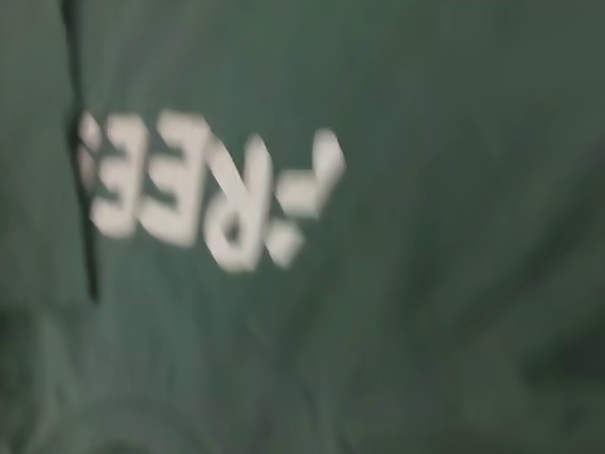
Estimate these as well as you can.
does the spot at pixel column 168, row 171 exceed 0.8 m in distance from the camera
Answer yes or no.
No.
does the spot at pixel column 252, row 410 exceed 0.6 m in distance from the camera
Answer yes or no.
No.
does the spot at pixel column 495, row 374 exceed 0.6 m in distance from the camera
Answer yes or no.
No.
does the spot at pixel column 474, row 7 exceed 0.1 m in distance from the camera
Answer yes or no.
Yes.
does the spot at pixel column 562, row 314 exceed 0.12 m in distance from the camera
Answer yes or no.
Yes.
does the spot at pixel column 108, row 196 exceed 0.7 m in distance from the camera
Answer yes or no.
No.
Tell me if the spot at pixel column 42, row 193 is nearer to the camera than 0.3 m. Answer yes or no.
No.
